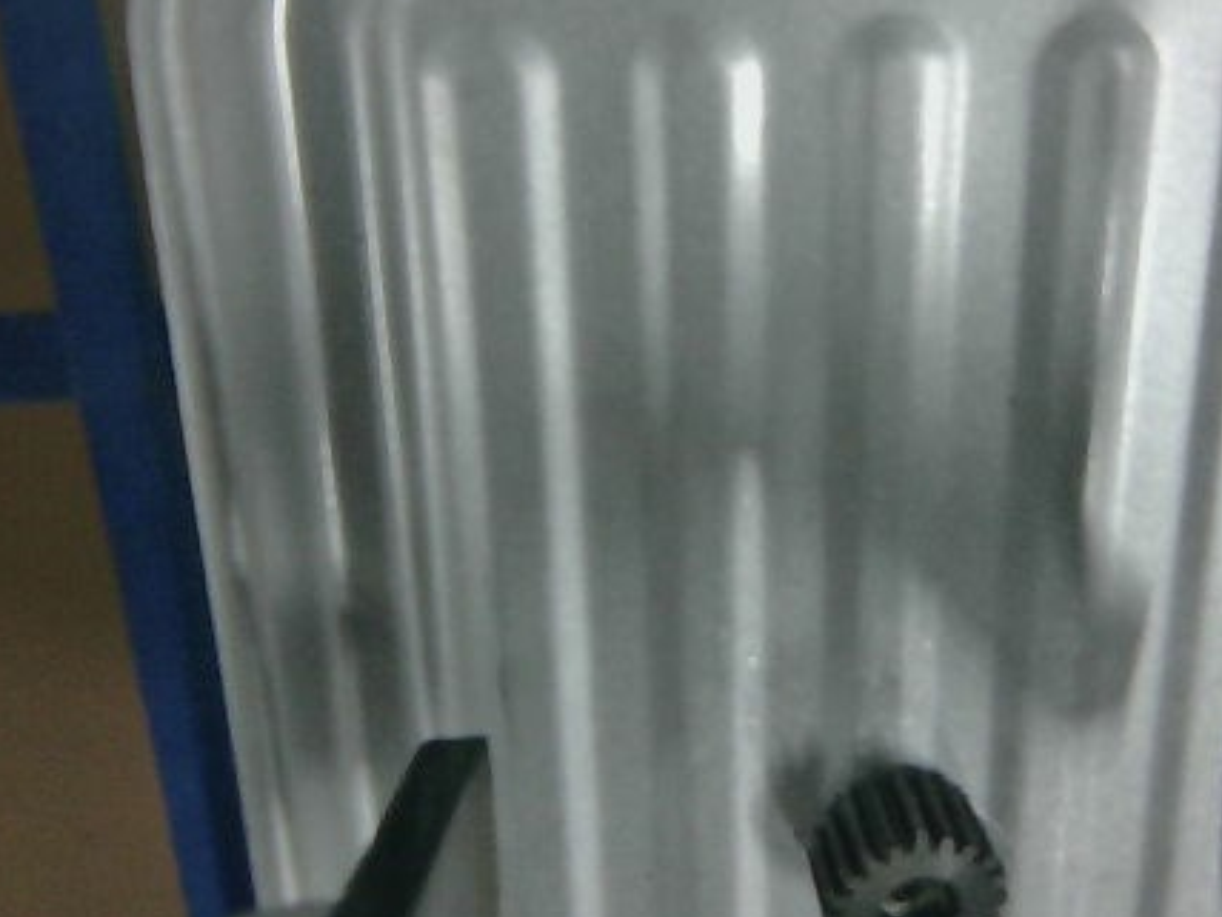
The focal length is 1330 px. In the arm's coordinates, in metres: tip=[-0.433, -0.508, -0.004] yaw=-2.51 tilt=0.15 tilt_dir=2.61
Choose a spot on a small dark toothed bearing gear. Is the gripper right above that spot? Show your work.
Small dark toothed bearing gear: pixel (909, 881)
Spot straight below the gripper: (851, 772)
Error right in the picture ≈ 0.006 m
Error up in the picture ≈ -0.009 m
Picture right, in the arm's axes = (cos(yaw), sin(yaw)) = (cos(-2.51), sin(-2.51)) = (-0.807, -0.590)
Picture up, in the arm's axes = (-sin(yaw), cos(yaw)) = (0.590, -0.807)
Move = error right × picture right + error up × picture up = 0.006 × (-0.807, -0.590) + (-0.009) × (0.590, -0.807) = (-0.010, 0.004) m
Target = tip + move = (-0.433, -0.508) + (-0.010, 0.004) = (-0.443, -0.504) m
Distance to move = √((-0.010)² + 0.004²) = 0.011 m
Lined up (within 0.02 m)? 0.011 < 0.02, so yes
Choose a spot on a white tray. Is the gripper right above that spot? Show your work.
White tray: pixel (955, 244)
Spot straight below the gripper: (851, 772)
Error right in the picture ≈ 0.011 m
Error up in the picture ≈ 0.066 m
Picture right, in the arm's axes = (cos(yaw), sin(yaw)) = (cos(-2.51), sin(-2.51)) = (-0.807, -0.590)
Picture up, in the arm's axes = (-sin(yaw), cos(yaw)) = (0.590, -0.807)
Move = error right × picture right + error up × picture up = 0.011 × (-0.807, -0.590) + 0.066 × (0.590, -0.807) = (0.030, -0.060) m
Target = tip + move = (-0.433, -0.508) + (0.030, -0.060) = (-0.403, -0.568) m
Distance to move = √(0.030² + (-0.060)²) = 0.067 m
Lined up (within 0.02 m)? 0.067 ≥ 0.02, so no
